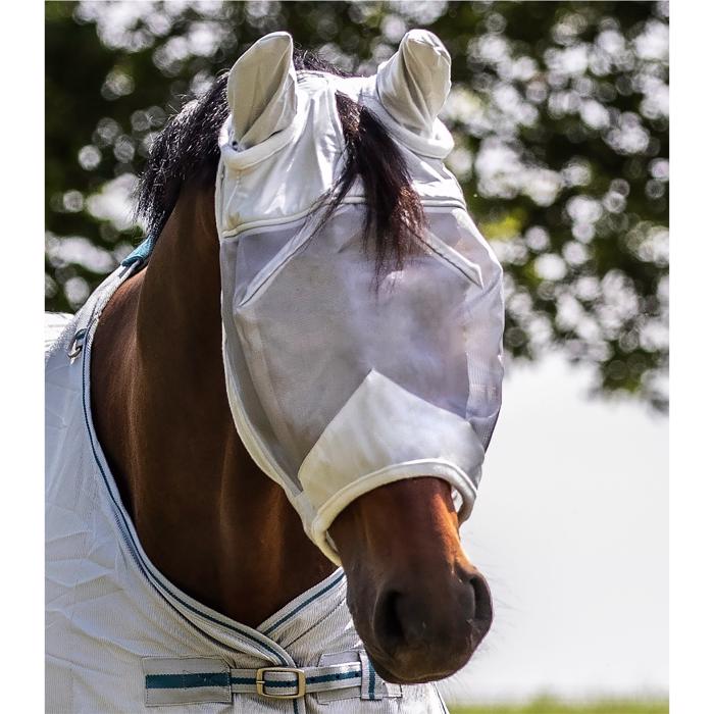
What's your best estimate of how long the white fly mask is? Answer in m. Number only. -> 0.59
Does the white fly mask measure wider than 0.52 m across? -> no
Which is nearer to us in this shot, the white fly mask or the brass buckle near (279, 669)? -> white fly mask
